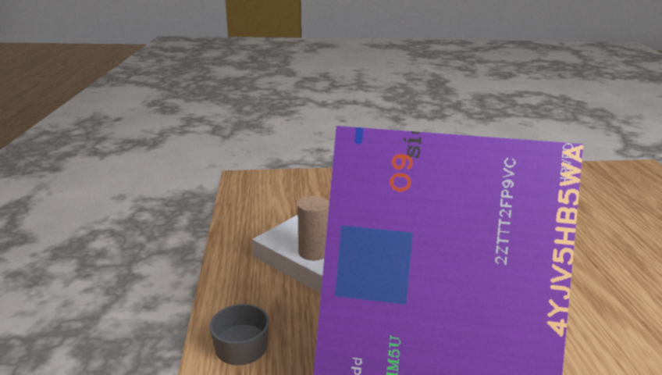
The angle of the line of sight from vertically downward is 63 degrees.
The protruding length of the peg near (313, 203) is 3.5 cm.
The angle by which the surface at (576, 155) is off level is 63 degrees.
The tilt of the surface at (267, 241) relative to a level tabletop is 1 degree.
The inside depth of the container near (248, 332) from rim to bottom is 1.3 cm.
